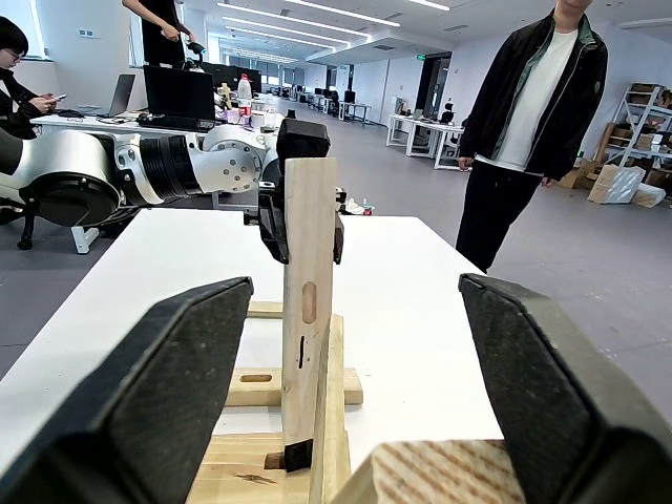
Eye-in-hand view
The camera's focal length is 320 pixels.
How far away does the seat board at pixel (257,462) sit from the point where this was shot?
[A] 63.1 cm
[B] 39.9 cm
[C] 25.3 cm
[C]
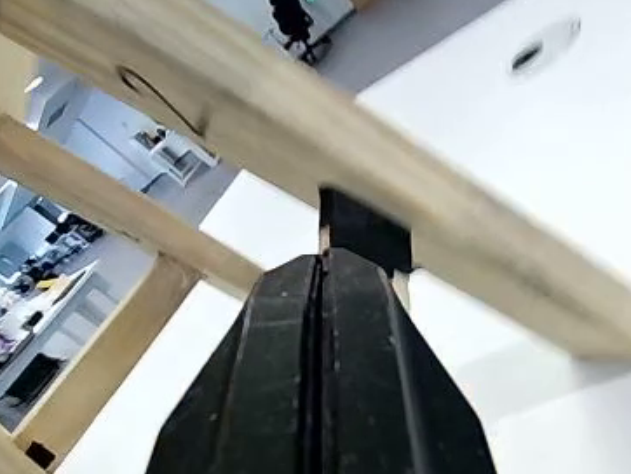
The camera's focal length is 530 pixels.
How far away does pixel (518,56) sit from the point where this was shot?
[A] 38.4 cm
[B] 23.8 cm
[A]
